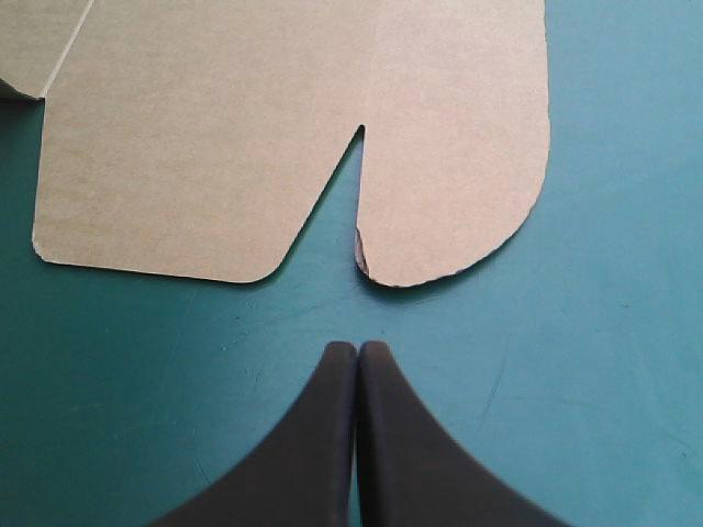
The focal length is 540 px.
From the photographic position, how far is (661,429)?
0.737 ft

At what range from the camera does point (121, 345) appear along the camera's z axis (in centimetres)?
24.0

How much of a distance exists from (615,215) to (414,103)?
0.117 meters

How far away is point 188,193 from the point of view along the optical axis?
0.893 ft

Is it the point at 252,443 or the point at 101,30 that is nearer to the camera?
the point at 252,443

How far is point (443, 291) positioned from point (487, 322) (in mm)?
24

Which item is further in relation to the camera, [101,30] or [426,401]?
[101,30]

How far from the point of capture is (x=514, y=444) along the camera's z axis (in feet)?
0.729

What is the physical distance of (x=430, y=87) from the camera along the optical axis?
0.305m

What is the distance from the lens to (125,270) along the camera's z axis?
0.255m

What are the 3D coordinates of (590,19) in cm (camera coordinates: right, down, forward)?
(14.5, -13.2, 33.1)

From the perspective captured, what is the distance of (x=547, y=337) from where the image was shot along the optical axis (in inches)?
9.52

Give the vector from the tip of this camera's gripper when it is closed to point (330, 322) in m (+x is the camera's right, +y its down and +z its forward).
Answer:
(-0.010, 0.006, 0.122)

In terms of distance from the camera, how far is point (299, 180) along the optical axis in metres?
0.276

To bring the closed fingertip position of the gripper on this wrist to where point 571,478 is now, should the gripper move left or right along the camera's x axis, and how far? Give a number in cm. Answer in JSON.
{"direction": "right", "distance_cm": 8.6}

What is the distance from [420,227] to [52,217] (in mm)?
179

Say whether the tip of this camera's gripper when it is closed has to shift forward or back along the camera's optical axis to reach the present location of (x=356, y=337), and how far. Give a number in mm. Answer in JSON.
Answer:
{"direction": "forward", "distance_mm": 119}

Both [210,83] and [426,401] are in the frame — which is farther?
[210,83]

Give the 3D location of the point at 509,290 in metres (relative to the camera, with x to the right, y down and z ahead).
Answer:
(0.073, 0.024, 0.252)

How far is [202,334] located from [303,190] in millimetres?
85

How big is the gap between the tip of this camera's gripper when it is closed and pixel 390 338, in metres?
0.121

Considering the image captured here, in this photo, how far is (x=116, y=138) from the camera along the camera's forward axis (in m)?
0.286

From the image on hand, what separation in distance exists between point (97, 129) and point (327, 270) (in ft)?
0.483

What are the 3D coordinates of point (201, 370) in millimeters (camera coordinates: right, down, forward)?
(-64, 57, 235)

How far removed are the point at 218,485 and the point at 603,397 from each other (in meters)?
0.207
